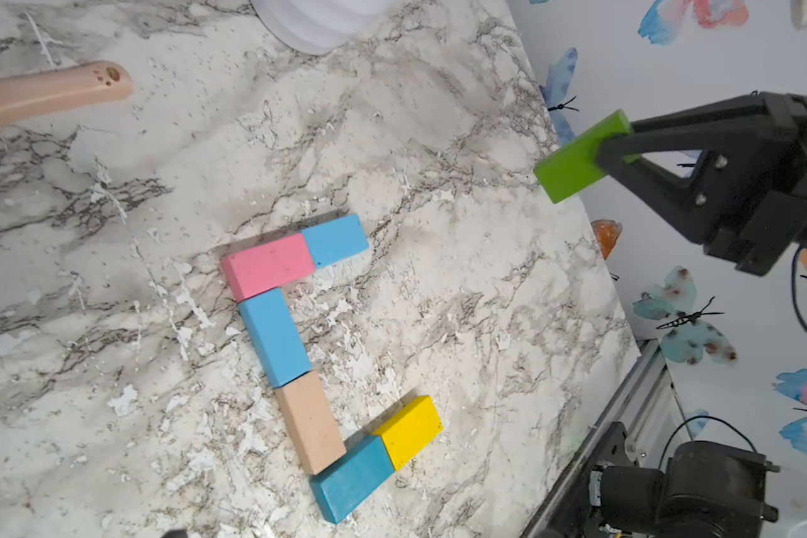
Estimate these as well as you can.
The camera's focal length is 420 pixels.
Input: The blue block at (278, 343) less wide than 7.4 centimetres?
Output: Yes
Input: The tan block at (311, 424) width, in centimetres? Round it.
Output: Approx. 3 centimetres
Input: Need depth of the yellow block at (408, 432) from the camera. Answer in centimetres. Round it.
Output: Approx. 33 centimetres
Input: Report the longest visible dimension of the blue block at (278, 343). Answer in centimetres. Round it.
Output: Approx. 6 centimetres
